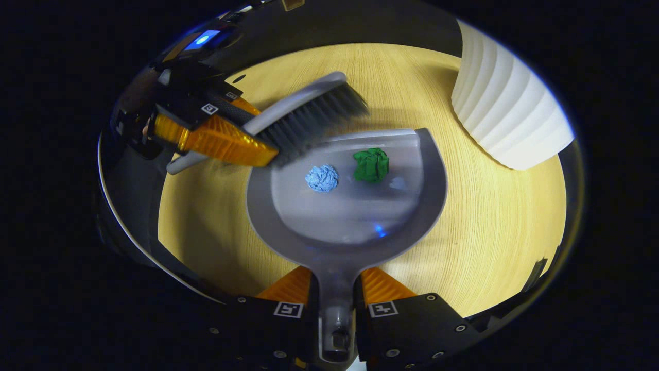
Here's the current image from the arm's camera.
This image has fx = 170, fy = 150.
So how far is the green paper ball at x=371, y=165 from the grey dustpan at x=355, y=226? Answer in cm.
around 7.3 cm
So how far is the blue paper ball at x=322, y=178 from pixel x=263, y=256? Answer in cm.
around 12.8 cm
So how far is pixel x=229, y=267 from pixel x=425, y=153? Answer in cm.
around 30.1 cm
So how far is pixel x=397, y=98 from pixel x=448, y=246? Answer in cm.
around 21.9 cm
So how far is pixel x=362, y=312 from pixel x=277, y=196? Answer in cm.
around 16.0 cm
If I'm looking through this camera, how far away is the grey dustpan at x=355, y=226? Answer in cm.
around 15.9 cm
